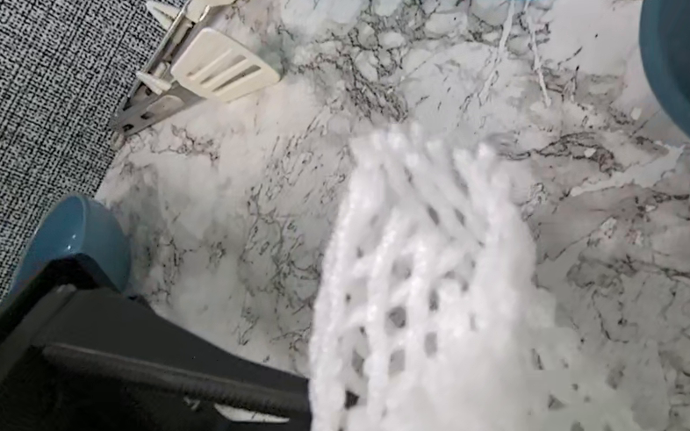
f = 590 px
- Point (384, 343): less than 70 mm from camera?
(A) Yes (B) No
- B
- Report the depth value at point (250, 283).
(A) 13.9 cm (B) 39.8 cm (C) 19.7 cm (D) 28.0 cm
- B
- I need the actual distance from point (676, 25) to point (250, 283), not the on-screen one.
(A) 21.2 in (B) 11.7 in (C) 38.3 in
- B
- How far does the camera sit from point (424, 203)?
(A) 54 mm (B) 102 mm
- B
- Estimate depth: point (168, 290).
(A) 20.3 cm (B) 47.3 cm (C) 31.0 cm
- B
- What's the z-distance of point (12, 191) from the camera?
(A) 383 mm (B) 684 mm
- B
